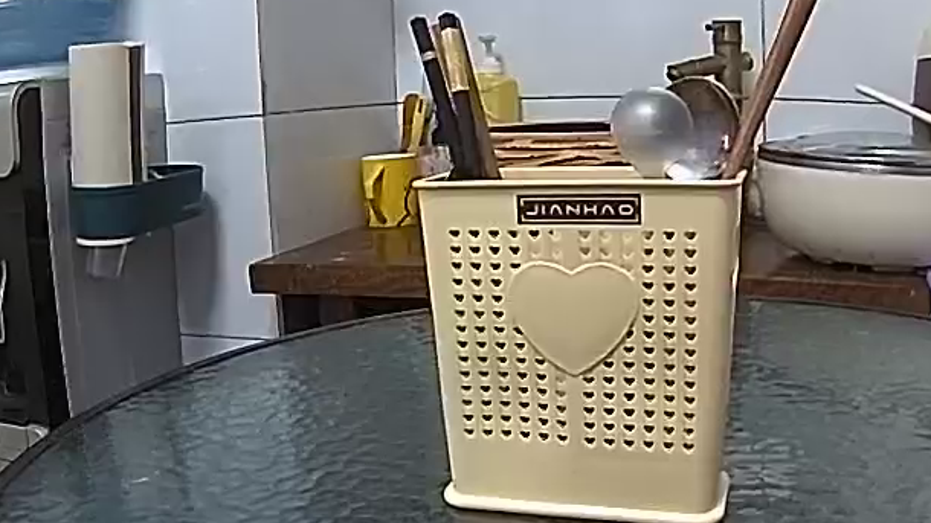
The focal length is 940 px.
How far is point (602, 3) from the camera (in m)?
1.370
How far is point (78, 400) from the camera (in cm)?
110.4
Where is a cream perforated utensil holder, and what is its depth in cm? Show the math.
Pixel: (580, 291)
Edges: (435, 335), (729, 350)
Span in the image = √((729 − 435)² + (350 − 335)²) = 294 px
Actual span ≈ 13.3 cm
Distance from the camera = focal length × actual span ÷ span in the image = 940 × 13.3 ÷ 294 = 42.5 cm
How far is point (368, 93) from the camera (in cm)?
142.6
